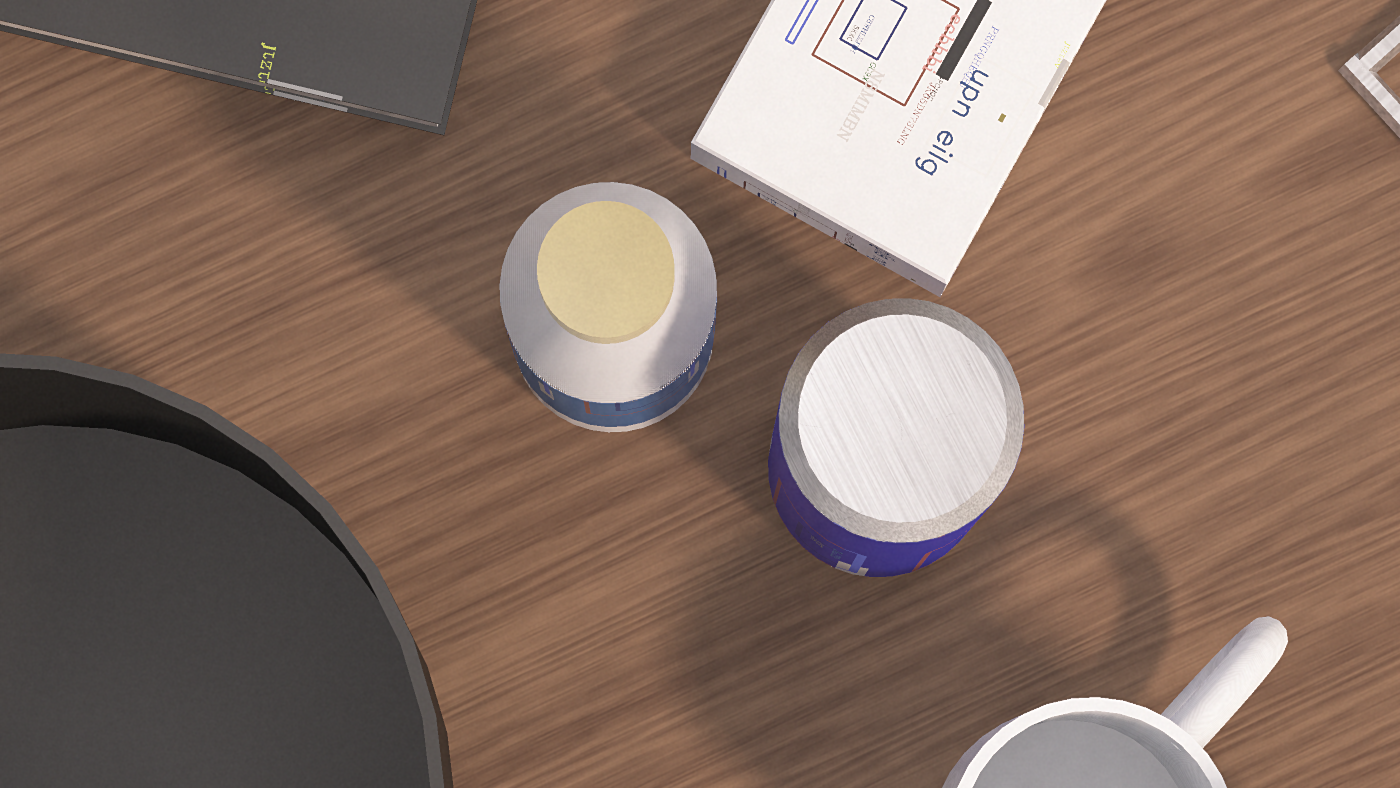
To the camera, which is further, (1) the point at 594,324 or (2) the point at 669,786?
(2) the point at 669,786

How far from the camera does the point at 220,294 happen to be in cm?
118.6

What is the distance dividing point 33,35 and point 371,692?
18.1 centimetres

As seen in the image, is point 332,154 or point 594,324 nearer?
point 594,324

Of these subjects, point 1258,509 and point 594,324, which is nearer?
point 594,324

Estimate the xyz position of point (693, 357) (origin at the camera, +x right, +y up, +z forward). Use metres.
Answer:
(-0.001, 0.008, 1.100)

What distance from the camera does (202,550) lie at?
3.858 feet

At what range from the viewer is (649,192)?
110.0 cm

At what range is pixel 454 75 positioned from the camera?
119.1 cm

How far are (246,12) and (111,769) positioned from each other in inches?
7.28

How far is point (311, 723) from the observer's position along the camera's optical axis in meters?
1.172

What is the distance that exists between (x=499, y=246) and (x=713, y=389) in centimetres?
6.3

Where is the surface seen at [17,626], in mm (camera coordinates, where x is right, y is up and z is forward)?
(-164, -56, 1174)

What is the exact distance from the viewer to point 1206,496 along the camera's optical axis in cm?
118.2

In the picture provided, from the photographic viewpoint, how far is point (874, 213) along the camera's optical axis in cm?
116.0

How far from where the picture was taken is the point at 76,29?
1173 mm

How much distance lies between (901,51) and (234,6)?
16.1cm

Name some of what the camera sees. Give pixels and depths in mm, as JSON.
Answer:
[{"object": "bottle", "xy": [610, 305], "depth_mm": 1061}, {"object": "mug", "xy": [1126, 730], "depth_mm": 1156}]
